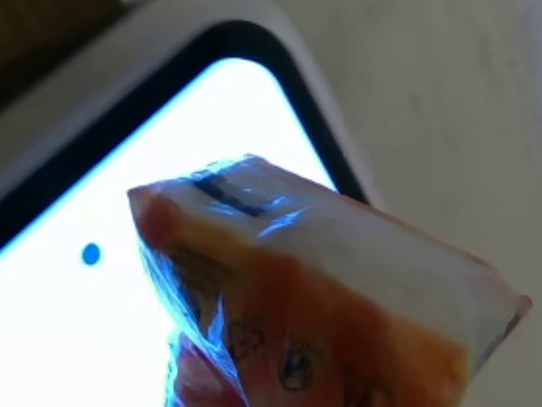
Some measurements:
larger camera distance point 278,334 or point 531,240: point 531,240
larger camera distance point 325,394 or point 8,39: point 8,39
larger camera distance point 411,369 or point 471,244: point 471,244
